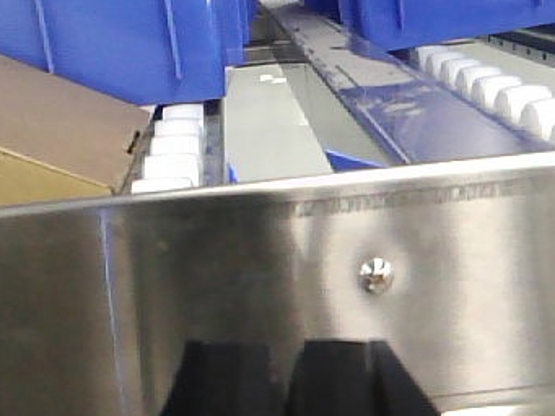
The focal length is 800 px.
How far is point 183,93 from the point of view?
0.431 metres

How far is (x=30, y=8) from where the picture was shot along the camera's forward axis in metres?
0.403

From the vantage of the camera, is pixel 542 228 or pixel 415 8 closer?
pixel 542 228

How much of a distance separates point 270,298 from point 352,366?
95 millimetres

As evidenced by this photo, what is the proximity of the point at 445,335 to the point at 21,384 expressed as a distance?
10.7 centimetres

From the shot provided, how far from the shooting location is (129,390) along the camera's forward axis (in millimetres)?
203

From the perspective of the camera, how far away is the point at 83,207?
19.4 cm

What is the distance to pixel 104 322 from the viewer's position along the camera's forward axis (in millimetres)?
200

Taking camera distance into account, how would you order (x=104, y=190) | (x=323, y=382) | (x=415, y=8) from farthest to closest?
(x=415, y=8)
(x=104, y=190)
(x=323, y=382)

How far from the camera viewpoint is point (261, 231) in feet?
0.645

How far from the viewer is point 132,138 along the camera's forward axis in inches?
14.07

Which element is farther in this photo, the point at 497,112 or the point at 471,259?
the point at 497,112

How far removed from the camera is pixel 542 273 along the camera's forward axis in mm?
205

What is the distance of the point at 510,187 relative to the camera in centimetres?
19.9

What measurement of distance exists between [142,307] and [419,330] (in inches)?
2.76

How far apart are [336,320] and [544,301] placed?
0.054 m

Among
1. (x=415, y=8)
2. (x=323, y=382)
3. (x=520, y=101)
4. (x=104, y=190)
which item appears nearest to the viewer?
(x=323, y=382)

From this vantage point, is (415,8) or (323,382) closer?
(323,382)

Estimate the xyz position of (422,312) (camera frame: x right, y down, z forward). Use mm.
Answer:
(37, 27, 206)

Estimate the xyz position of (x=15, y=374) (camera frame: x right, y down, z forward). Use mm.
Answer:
(-65, 41, 202)

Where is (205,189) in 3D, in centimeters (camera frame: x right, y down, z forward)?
(-1.7, -0.5, 19.5)

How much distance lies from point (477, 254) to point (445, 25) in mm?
439

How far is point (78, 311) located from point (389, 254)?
78 mm
